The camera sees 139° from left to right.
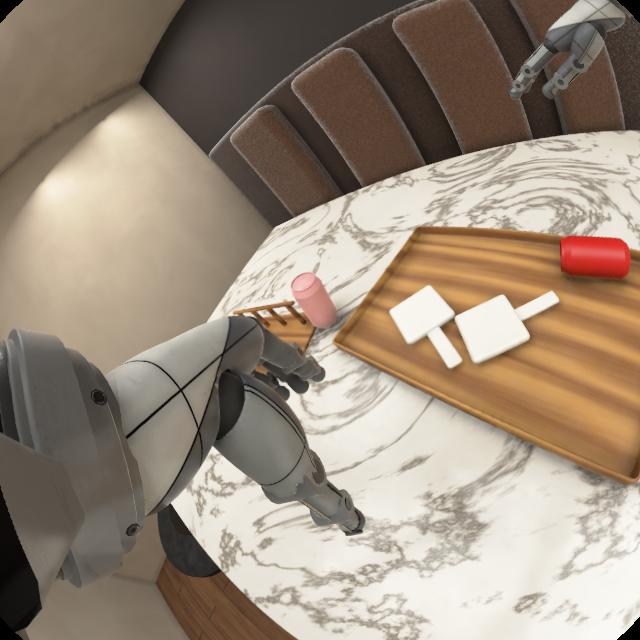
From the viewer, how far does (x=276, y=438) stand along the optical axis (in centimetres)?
8.3

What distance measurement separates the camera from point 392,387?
0.381 m

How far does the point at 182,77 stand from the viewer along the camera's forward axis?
3.682 ft

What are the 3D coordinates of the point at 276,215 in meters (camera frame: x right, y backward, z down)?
(-0.268, -1.518, -0.643)

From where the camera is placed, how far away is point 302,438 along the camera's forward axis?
0.093m

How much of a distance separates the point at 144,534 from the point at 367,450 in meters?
2.021

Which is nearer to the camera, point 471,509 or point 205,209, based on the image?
point 471,509

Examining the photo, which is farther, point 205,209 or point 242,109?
point 205,209

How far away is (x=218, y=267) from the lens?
1828 millimetres

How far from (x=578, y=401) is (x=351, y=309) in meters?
0.451

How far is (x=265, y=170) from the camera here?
1.123 meters

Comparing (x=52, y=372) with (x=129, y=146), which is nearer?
(x=52, y=372)

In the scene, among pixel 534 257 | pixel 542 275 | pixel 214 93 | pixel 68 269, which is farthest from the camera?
pixel 214 93

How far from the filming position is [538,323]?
280 mm

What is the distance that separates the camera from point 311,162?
1.054 m

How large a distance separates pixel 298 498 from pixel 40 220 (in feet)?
6.363

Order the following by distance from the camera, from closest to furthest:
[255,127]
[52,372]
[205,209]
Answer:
[52,372] → [255,127] → [205,209]

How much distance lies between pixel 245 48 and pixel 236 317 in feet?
6.037

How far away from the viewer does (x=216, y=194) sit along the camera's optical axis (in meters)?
1.812

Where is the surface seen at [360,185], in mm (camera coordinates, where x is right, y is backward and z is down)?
(196, -1149, -650)

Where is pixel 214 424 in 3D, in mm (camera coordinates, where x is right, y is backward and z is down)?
(-31, -68, 30)

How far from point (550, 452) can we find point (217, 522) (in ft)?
1.817

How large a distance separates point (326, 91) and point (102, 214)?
4.867ft
